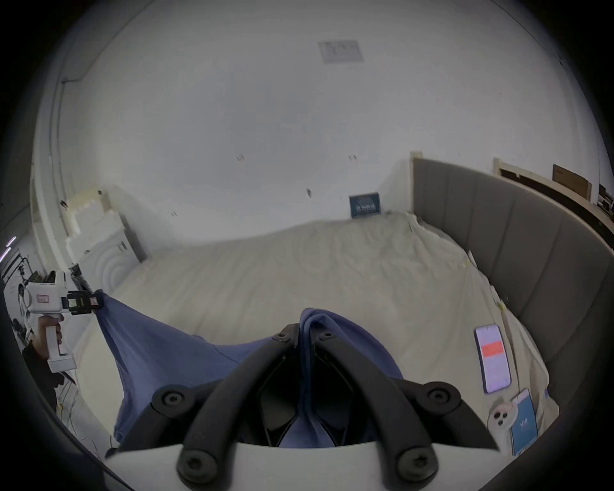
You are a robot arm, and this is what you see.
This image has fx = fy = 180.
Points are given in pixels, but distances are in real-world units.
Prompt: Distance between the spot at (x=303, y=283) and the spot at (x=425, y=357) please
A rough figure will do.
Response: Approximately 42 centimetres

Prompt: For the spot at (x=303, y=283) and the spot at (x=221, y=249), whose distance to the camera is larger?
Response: The spot at (x=221, y=249)

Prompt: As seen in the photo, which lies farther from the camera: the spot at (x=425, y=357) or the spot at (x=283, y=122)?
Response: The spot at (x=283, y=122)

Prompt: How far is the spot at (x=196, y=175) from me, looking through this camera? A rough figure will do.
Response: Approximately 94 centimetres

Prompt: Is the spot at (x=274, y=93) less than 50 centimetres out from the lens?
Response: No

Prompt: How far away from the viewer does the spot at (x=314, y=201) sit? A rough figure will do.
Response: Approximately 101 centimetres

